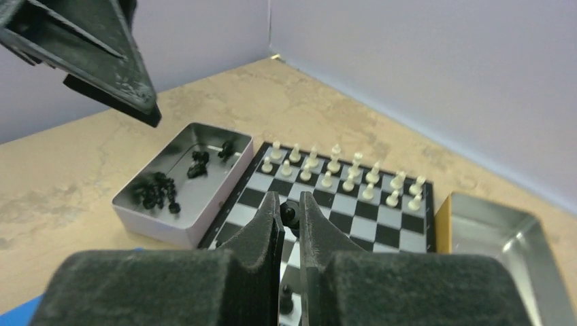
(1) Work out which of the spot at pixel 530,69 and the spot at pixel 431,162 is closer to the camera. Return JSON.
Solution: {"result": "spot at pixel 530,69"}
(2) Work out which of the spot at pixel 31,204 and the spot at pixel 335,140 is closer to the camera. Return JSON.
Solution: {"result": "spot at pixel 31,204"}
(3) Work out which of the spot at pixel 555,276 and the spot at pixel 53,282 is closer to the camera. Return JSON.
Solution: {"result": "spot at pixel 53,282"}
